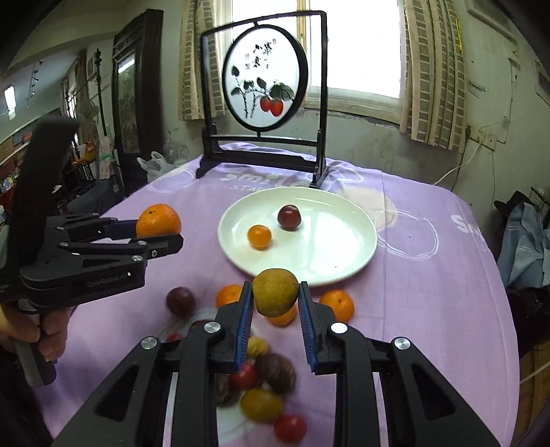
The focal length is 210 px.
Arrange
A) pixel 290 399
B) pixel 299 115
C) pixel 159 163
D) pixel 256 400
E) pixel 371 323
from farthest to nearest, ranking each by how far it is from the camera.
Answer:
1. pixel 159 163
2. pixel 299 115
3. pixel 371 323
4. pixel 290 399
5. pixel 256 400

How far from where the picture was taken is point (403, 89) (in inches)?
28.79

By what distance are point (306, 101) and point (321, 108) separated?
68.1 centimetres

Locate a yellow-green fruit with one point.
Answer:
[275, 292]

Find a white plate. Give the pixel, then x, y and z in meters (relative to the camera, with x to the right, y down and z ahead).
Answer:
[330,254], at (0.083, 0.032, 0.316)

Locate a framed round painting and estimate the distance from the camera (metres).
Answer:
(265, 84), 0.414 metres

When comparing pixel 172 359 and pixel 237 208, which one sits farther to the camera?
pixel 237 208

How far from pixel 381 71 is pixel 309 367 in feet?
4.011

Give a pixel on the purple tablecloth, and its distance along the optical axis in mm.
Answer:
(430, 292), 243 mm

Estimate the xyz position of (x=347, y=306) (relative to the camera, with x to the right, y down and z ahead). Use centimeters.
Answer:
(8.0, 8.1, 22.0)

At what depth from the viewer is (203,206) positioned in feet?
1.446

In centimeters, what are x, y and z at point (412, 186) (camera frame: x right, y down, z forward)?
(37.3, -13.2, 48.5)

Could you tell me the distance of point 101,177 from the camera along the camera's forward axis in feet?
4.762

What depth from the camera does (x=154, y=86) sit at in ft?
3.553

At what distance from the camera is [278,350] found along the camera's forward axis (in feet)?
0.682

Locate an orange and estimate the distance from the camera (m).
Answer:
(158, 221), 0.162 m

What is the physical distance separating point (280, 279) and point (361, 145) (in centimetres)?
109.0

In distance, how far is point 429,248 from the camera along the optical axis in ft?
1.020

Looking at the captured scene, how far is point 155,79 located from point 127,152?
26.79 inches

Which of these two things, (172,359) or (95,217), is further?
(95,217)

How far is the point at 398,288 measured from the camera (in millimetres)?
260

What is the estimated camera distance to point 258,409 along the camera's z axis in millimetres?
132
